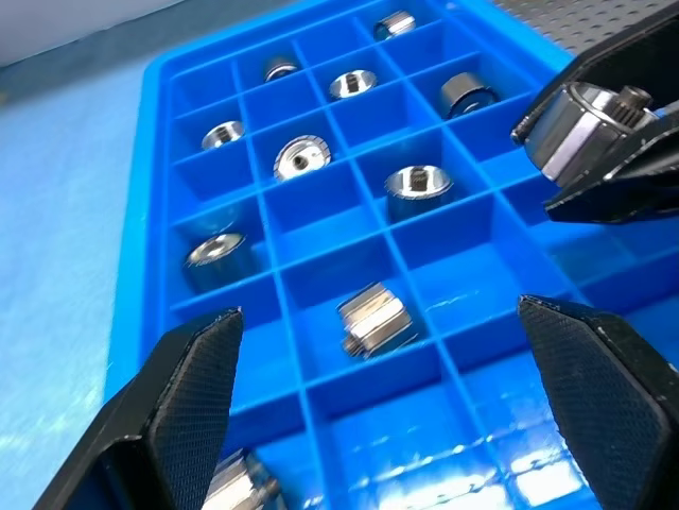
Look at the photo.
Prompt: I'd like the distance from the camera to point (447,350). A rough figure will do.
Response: About 16 centimeters

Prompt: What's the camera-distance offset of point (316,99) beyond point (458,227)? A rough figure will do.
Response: About 9 centimeters

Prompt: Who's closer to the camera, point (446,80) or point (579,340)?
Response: Point (579,340)

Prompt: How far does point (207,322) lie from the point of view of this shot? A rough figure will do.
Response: About 9 centimeters

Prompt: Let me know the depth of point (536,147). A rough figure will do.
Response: About 13 centimeters

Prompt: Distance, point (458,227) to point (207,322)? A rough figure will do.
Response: About 14 centimeters

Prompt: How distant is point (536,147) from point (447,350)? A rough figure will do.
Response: About 8 centimeters

